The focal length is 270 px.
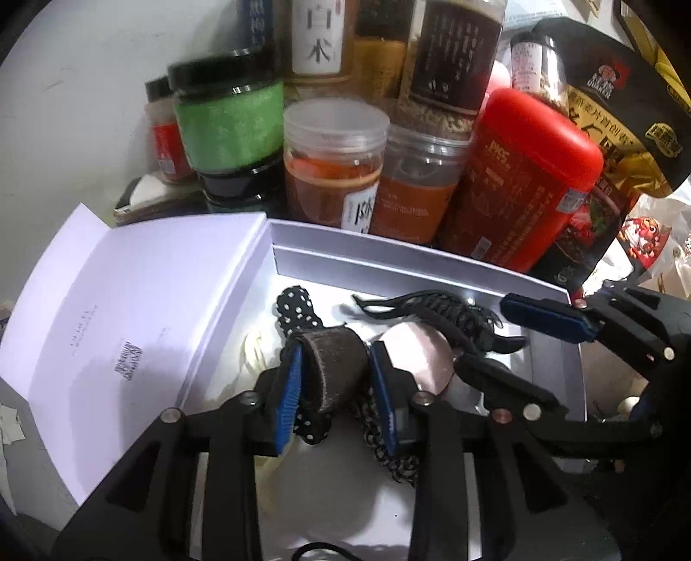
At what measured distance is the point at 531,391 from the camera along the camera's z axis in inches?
3.01

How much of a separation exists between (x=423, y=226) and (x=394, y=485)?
18.1 cm

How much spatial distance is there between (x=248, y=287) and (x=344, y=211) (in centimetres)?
7.1

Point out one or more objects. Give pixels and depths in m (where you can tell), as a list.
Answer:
- brown band (331, 367)
- red tub (527, 173): 0.123 m
- box stand many jars (333, 160): 0.127 m
- black dotted hair tie (298, 309)
- box lid (130, 328): 0.117 m
- white box (389, 263): 0.167 m

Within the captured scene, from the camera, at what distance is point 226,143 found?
130 mm

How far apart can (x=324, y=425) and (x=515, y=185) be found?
0.182 meters

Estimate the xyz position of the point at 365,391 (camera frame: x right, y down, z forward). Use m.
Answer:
(0.014, 0.055, 0.119)

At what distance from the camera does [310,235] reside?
161 mm

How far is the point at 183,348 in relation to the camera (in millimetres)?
106

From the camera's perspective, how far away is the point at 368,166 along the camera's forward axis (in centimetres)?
13.5

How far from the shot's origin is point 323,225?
160 mm

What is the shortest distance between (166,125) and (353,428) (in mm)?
268

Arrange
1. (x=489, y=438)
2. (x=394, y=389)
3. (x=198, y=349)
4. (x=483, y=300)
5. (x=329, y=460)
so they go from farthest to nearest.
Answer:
(x=483, y=300) > (x=329, y=460) > (x=198, y=349) > (x=394, y=389) > (x=489, y=438)

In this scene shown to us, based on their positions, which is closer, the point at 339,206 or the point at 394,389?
the point at 394,389

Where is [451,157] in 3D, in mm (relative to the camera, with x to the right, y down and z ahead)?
(75, -78, 148)

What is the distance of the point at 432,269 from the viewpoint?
0.163 metres

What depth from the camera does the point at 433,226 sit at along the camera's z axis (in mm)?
196

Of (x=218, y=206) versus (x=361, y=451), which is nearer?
(x=361, y=451)
